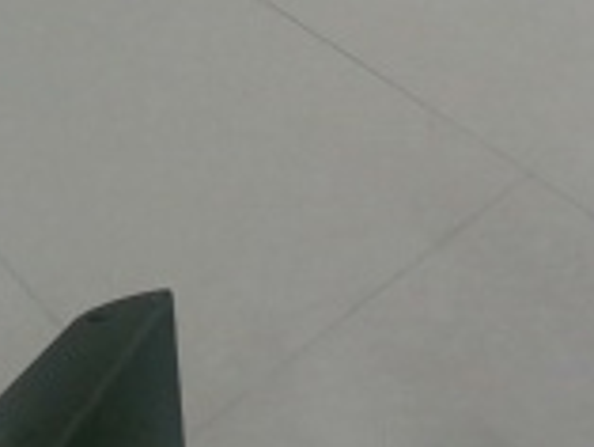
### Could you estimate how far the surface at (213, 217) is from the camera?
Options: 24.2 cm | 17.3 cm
17.3 cm

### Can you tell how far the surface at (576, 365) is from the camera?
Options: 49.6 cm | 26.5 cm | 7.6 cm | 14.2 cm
14.2 cm

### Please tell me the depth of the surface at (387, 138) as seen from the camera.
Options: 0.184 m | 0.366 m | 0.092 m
0.184 m

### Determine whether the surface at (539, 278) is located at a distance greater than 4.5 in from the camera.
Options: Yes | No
Yes

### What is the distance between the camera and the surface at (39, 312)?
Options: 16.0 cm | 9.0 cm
16.0 cm

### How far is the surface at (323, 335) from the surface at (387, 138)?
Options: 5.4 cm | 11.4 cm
5.4 cm

